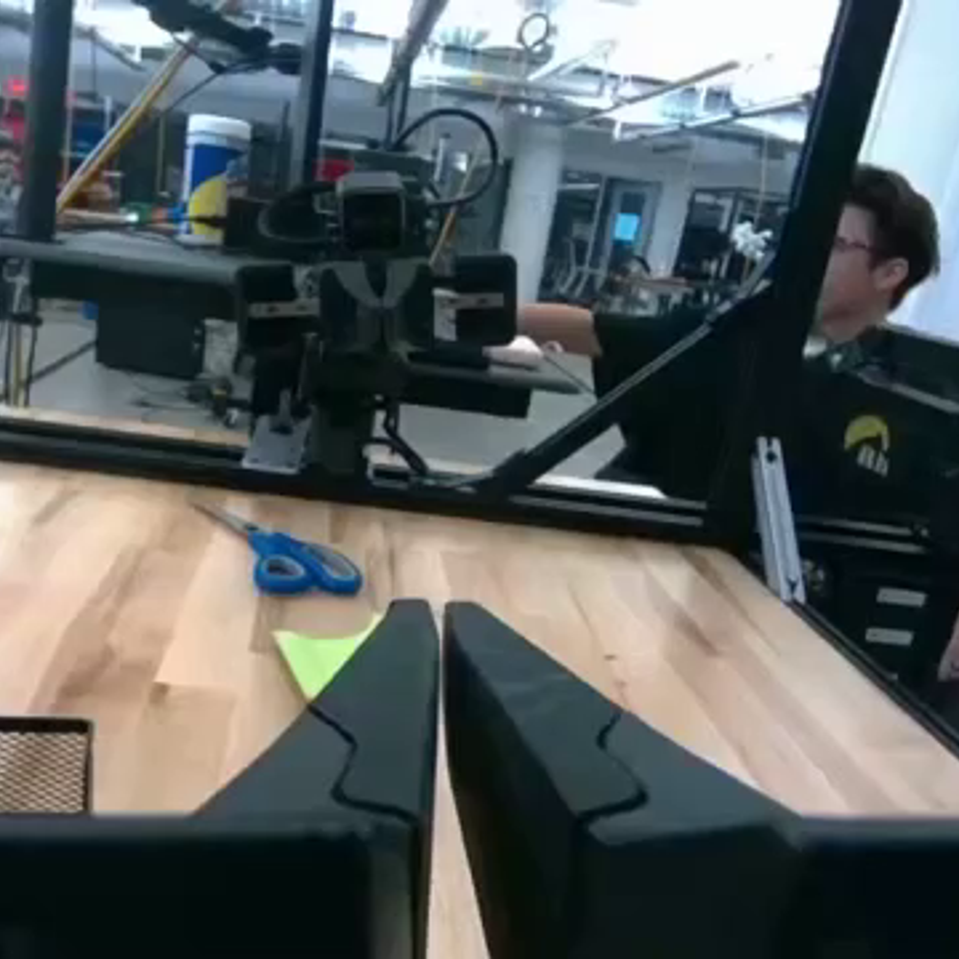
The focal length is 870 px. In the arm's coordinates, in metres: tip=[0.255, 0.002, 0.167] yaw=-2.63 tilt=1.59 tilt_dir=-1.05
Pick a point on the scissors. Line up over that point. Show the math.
Scissors: pixel (297, 563)
Where the gripper would land: below the image
Gap right in the image ≈ -0.027 m
Gap up in the image ≈ 0.358 m
Image right, in the arm's axes = (cos(yaw), sin(yaw)) = (cos(-2.63), sin(-2.63)) = (-0.872, -0.490)
Image up, in the arm's axes = (-sin(yaw), cos(yaw)) = (0.490, -0.872)
Move = gap right · image right + gap up · image up = -0.027 · (-0.872, -0.490) + 0.358 · (0.490, -0.872) = (0.199, -0.299) m
New position = tip + move = (0.255, 0.002) + (0.199, -0.299) = (0.454, -0.297) m
Length of the move = √(0.199² + (-0.299)²) = 0.359 m
Lined up before moving (within 0.02 m)? 0.359 ≥ 0.02, so no
